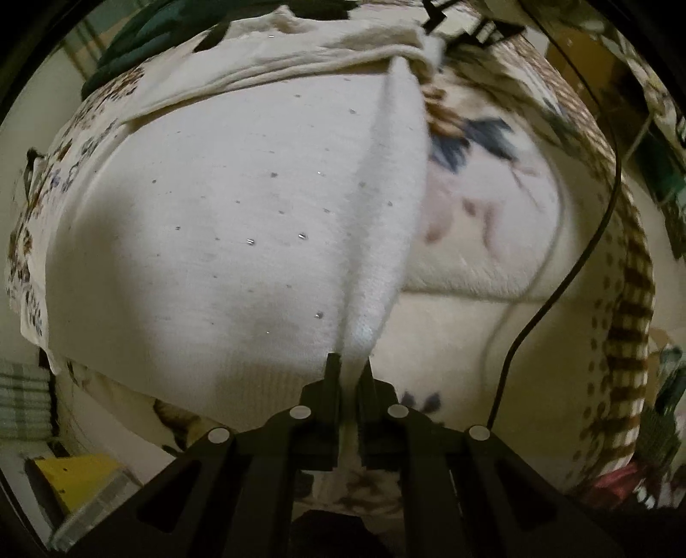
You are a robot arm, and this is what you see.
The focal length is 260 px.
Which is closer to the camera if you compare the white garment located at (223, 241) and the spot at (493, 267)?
the spot at (493, 267)
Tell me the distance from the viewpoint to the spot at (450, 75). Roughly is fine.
146 millimetres
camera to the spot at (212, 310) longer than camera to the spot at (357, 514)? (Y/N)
Y
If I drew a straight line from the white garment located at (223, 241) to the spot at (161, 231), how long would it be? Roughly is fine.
62 millimetres
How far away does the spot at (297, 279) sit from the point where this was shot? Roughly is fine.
132 millimetres
